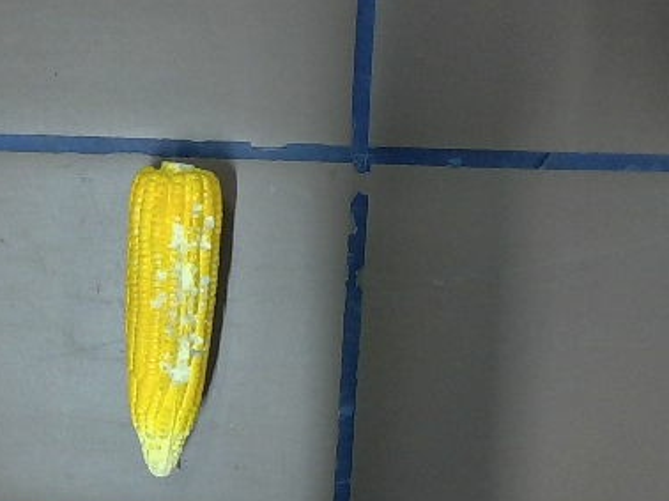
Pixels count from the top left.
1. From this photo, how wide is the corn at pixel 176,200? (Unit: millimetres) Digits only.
46
